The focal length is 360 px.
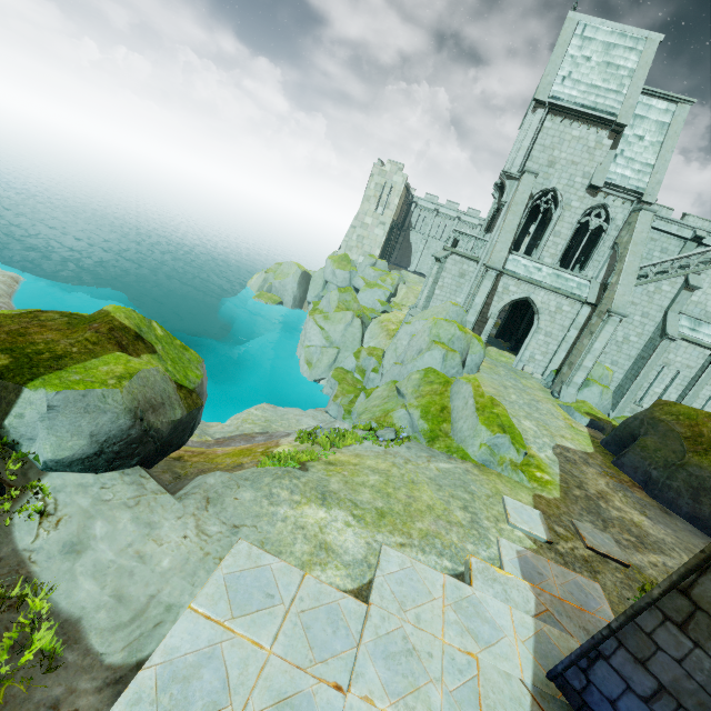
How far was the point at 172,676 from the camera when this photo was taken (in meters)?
3.84

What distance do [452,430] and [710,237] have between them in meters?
25.4

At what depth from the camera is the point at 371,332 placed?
32312 millimetres

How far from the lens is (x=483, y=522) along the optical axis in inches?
319

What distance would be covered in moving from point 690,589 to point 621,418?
2044 cm

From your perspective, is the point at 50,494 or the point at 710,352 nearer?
the point at 50,494

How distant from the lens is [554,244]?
2347 cm

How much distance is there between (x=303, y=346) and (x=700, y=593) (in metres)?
29.0

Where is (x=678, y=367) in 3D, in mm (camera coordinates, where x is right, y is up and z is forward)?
(20993, -759, 23125)

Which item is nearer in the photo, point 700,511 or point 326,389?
point 700,511

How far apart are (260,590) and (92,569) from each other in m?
2.11

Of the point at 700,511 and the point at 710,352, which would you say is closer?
the point at 700,511

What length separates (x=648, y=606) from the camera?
4.25 metres

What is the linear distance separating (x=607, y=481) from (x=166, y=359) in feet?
48.8

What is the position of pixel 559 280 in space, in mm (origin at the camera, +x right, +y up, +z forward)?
(13386, 4924, 23344)

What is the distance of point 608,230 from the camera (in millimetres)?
22453

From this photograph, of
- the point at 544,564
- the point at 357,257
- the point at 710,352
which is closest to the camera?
the point at 544,564

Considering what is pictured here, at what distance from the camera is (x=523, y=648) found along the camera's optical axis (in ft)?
17.6

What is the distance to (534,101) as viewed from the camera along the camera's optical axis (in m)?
21.8

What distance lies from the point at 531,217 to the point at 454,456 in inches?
1157

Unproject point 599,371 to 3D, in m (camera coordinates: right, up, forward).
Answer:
(14.88, -0.98, 21.69)

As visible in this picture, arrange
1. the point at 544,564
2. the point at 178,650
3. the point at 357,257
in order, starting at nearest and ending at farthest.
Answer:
the point at 178,650, the point at 544,564, the point at 357,257

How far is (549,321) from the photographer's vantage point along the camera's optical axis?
24031mm
